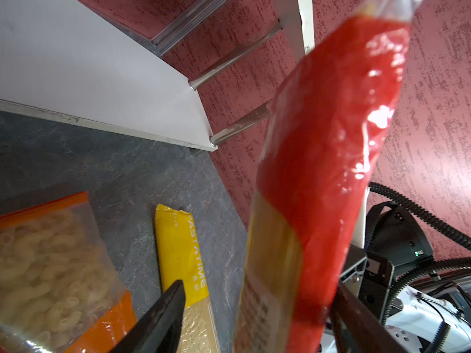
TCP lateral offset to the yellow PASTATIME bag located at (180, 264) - 12 cm left
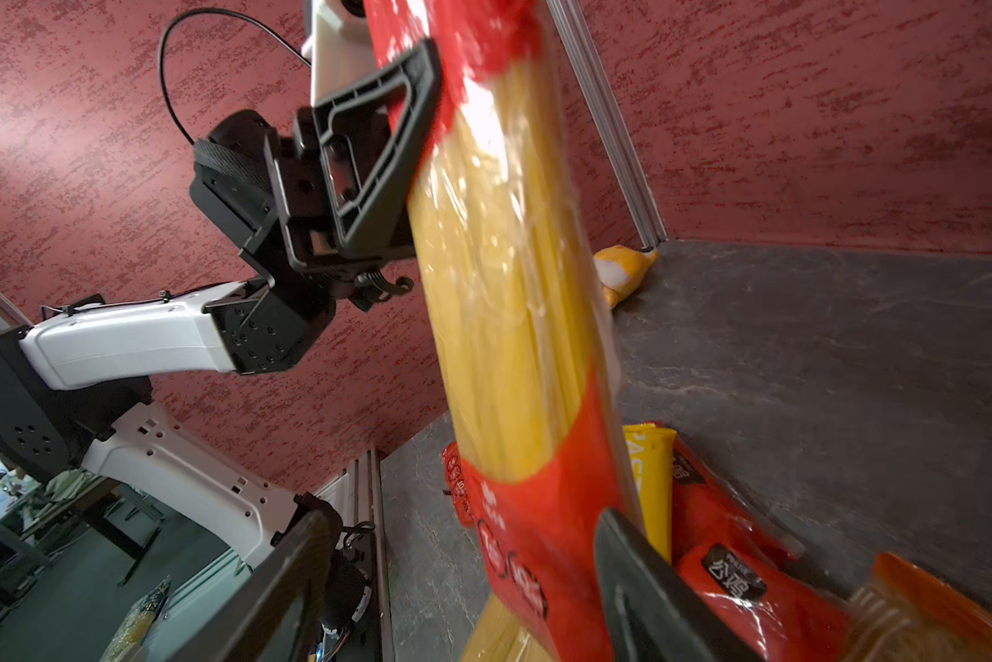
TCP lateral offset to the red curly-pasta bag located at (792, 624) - 19 cm right
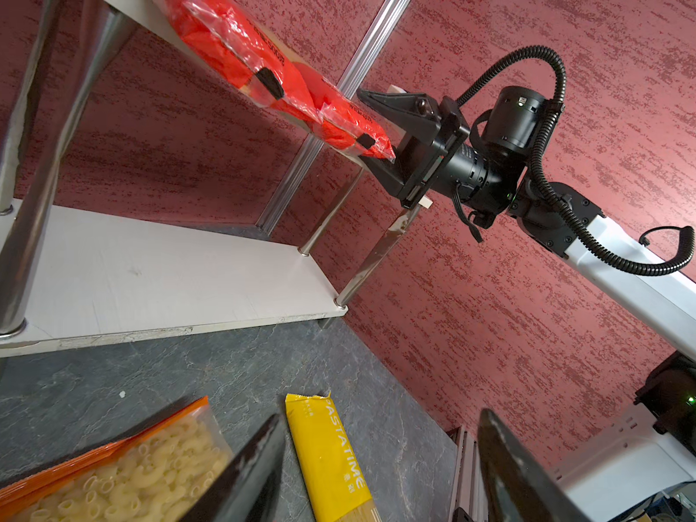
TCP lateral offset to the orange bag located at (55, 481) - 25 cm left
